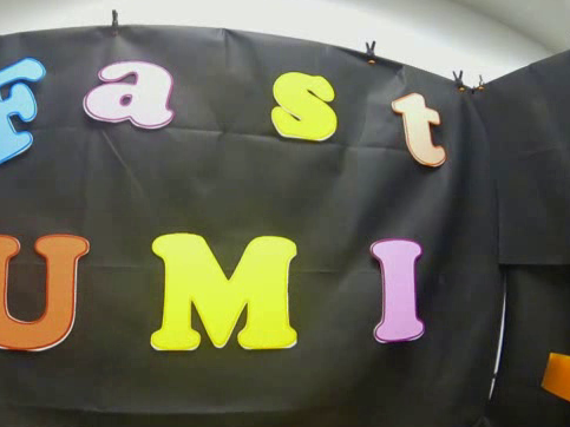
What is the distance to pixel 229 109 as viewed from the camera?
2.781ft

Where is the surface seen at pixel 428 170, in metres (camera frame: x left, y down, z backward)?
(-0.408, -0.151, -1.010)

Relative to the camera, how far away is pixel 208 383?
27.86 inches

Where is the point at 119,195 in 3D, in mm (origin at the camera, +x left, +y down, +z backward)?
(332, -52, -721)

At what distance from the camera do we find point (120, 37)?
797 millimetres

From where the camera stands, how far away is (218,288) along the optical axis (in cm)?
75.4

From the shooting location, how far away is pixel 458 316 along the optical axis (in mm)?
921

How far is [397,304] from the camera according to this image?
0.889 m

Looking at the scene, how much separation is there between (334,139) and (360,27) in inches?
21.74

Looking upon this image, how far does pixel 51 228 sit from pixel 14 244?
89 mm

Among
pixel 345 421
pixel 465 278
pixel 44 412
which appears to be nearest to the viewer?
pixel 44 412

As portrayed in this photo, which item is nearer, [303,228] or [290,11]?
[303,228]

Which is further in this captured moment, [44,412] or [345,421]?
[345,421]

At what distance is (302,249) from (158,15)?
0.796 meters

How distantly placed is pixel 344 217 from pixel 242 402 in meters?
0.533

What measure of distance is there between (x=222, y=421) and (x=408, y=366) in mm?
517

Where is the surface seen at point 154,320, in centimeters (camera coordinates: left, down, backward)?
(26.1, 24.3, -69.6)

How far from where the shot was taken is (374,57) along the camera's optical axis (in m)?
1.065

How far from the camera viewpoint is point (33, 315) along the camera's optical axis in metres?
0.605

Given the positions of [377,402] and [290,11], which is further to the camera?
[290,11]

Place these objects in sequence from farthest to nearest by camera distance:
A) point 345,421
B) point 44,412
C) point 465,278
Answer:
point 465,278
point 345,421
point 44,412

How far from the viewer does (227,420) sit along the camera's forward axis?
70.2cm

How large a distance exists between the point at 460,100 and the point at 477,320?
73.8cm
